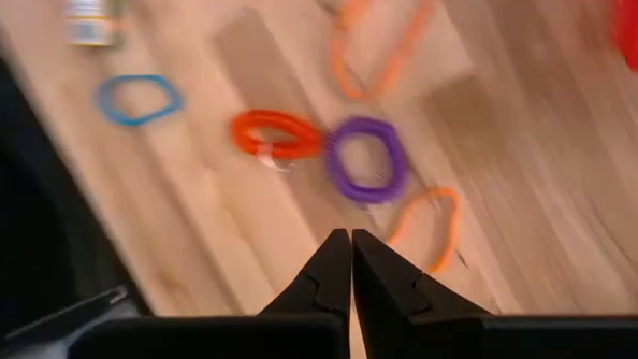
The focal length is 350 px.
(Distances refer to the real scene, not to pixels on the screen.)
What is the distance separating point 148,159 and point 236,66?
10.8 centimetres

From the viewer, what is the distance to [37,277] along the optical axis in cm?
31.3

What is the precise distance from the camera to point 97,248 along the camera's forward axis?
0.320 meters

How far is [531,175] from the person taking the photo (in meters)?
0.174

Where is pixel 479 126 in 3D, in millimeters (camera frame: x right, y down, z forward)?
(83, -27, 178)

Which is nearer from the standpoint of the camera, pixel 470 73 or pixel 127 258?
pixel 470 73

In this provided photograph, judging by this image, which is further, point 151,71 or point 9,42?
point 9,42

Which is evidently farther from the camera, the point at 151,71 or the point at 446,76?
the point at 151,71

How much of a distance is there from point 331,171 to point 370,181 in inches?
0.93

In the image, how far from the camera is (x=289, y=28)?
203 millimetres

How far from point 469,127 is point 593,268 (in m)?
0.095

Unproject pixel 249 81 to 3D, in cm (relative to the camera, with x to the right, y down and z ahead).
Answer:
(-4.4, -6.2, 22.1)

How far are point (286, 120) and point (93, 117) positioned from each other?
177mm

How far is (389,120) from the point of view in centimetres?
19.4

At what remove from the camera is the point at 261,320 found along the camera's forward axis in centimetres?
3.5

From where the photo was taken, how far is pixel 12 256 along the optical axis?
30.3 centimetres

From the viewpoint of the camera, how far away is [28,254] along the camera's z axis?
0.310 meters

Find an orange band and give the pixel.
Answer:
[429, 227]
